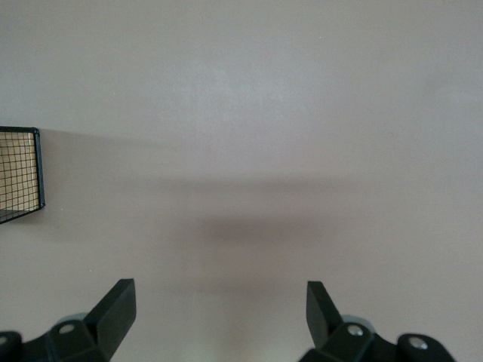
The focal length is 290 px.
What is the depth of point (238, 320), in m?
0.616
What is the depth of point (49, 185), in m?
0.571
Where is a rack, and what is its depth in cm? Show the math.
Pixel: (20, 173)
Edge pixels: (22, 127), (22, 216)
Size in the image = 216 - 127 = 89 px
Real size ~ 16.3 cm
Distance = focal length * real size / size in the image = 290 * 16.3 / 89 = 53.1 cm
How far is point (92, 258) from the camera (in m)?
0.595
